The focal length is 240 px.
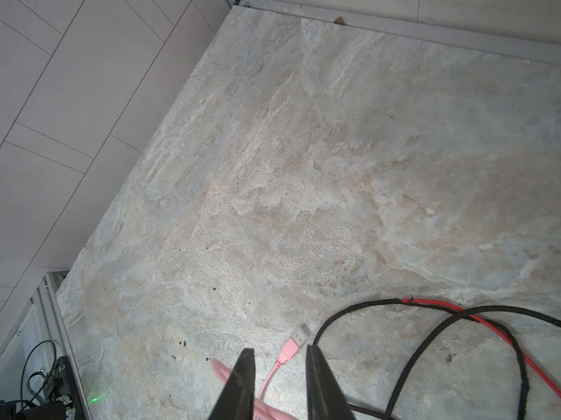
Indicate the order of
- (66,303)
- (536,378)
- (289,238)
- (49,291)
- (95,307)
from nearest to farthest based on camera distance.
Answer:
(536,378), (289,238), (95,307), (66,303), (49,291)

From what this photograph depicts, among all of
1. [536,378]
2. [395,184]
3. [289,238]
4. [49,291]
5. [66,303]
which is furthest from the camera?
[49,291]

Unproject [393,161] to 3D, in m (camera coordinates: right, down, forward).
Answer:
(0.130, -0.050, 0.276)

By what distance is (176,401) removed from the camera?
309 millimetres

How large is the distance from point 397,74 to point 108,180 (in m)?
0.604

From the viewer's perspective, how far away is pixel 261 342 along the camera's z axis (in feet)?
0.925

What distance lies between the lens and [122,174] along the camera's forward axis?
1.854ft

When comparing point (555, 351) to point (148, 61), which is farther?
point (148, 61)

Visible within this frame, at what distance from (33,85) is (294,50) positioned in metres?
0.441

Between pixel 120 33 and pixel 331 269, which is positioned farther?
pixel 120 33

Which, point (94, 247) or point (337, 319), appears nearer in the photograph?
point (337, 319)

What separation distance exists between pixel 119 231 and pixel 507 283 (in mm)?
588

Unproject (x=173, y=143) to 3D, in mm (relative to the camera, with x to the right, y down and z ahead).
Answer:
(-211, -120, 474)

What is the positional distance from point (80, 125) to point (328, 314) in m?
0.564

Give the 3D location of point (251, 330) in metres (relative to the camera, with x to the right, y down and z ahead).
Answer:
(-0.037, 0.144, 0.291)

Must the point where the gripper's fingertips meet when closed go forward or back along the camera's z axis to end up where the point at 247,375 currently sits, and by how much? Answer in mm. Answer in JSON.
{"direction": "back", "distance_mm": 17}

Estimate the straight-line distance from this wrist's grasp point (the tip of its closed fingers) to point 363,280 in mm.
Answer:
186

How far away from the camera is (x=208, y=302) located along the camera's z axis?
332 millimetres

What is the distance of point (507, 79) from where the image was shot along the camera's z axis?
25.0 centimetres

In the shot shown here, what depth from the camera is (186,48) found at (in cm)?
54.2

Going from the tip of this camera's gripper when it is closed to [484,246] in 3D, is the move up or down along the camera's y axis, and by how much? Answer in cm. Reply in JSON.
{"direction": "up", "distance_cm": 2.4}

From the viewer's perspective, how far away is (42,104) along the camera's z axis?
42.8cm

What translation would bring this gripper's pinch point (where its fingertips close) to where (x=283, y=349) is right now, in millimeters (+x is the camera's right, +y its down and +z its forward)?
(5, 97, 177)

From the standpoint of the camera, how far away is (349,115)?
31.9cm

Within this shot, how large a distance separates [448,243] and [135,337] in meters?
0.459

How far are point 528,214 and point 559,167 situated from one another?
0.046 metres

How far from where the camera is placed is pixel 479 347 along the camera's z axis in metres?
0.197
